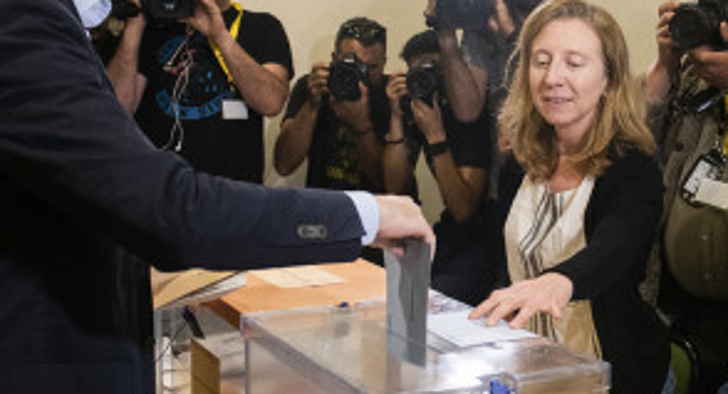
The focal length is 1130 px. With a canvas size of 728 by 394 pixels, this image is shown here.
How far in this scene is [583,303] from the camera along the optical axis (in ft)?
7.51

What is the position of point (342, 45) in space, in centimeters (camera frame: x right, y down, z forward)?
(-7, -52, 393)

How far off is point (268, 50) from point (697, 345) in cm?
178

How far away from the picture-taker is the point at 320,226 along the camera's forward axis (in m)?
1.33

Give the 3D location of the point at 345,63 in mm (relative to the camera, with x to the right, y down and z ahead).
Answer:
(-58, -437, 3707)

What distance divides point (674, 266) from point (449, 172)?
0.88 m

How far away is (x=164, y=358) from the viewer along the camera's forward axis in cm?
220

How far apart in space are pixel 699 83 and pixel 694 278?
50cm

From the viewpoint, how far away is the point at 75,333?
4.34ft

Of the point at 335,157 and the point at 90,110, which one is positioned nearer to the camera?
the point at 90,110

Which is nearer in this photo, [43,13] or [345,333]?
[43,13]

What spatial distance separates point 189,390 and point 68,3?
3.18ft

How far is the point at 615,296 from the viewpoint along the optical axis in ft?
7.43

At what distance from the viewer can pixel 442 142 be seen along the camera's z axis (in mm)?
3470

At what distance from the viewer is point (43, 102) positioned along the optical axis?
122 cm

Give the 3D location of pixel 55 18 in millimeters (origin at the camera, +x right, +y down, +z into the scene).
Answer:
(-329, -192, 1252)

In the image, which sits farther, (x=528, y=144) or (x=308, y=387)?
(x=528, y=144)

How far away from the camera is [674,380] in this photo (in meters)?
2.44

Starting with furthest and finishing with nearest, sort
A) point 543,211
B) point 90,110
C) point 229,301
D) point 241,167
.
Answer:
point 241,167
point 543,211
point 229,301
point 90,110

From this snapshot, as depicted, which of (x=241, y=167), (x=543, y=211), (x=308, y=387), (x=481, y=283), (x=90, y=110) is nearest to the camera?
(x=90, y=110)

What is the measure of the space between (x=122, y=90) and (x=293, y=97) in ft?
2.70

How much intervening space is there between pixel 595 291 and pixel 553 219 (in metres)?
0.32

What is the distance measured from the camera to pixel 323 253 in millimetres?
1342
